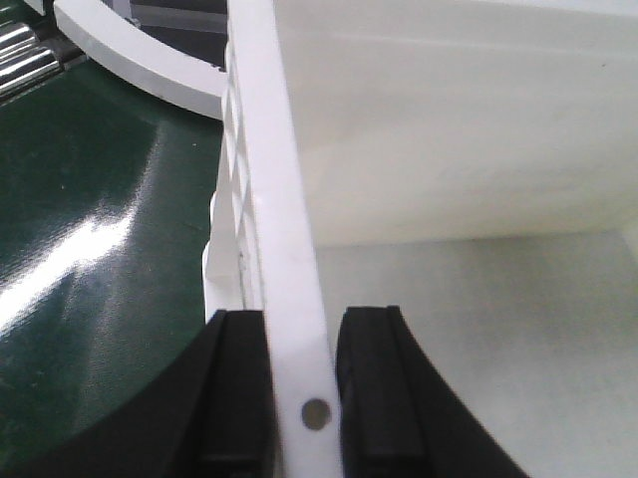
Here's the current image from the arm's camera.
By my estimate, the surface at (445, 287) is 37.3 cm from the camera.
In camera coordinates, the surface at (549, 219) has a depth of 38.0 cm.
Comparing the surface at (408, 119) with the surface at (385, 206), the nearer to the camera is the surface at (408, 119).
In this image, the depth of the surface at (356, 366) is roughly 8.6 cm.
